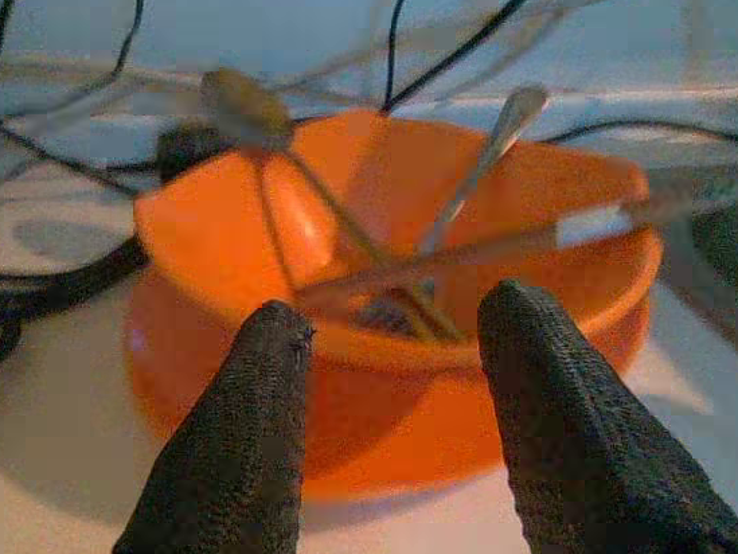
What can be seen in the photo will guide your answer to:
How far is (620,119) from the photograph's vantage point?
1.459 feet

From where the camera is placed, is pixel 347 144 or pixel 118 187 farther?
pixel 118 187

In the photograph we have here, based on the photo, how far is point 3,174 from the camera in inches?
14.52

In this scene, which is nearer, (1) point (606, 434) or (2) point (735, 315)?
(1) point (606, 434)

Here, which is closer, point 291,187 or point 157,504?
point 157,504

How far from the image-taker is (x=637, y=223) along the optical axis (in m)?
0.194

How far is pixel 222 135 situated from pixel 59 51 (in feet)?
0.552

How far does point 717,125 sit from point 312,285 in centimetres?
38.7

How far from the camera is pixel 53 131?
0.374m

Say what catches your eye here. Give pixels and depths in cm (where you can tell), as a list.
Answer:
- long chopstick (510, 245)
- metal spoon (496, 131): 28.6 cm

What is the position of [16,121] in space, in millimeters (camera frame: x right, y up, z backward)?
(-241, 106, -367)

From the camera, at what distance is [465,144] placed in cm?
28.7

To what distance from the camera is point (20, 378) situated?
0.222 meters

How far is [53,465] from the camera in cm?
18.9

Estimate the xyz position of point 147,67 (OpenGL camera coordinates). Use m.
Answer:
(-0.150, 0.141, -0.367)

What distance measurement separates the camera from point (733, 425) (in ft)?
0.695

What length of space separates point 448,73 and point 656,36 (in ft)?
0.521

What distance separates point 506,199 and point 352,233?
79 millimetres
